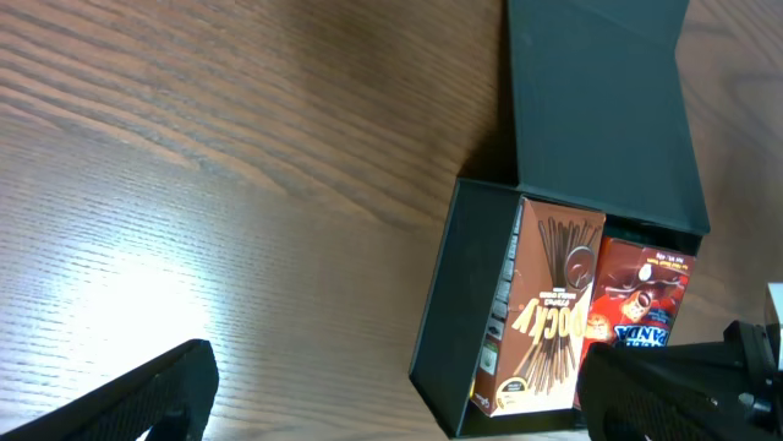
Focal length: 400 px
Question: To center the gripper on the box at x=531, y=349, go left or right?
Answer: right

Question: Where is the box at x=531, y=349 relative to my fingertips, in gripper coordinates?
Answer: right by 3.8 inches, down by 5.1 inches, forward by 5.4 inches

